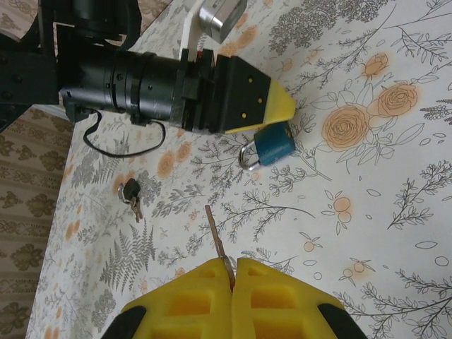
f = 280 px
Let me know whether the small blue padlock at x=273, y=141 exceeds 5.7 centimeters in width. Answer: No.
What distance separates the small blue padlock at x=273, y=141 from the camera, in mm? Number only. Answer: 254
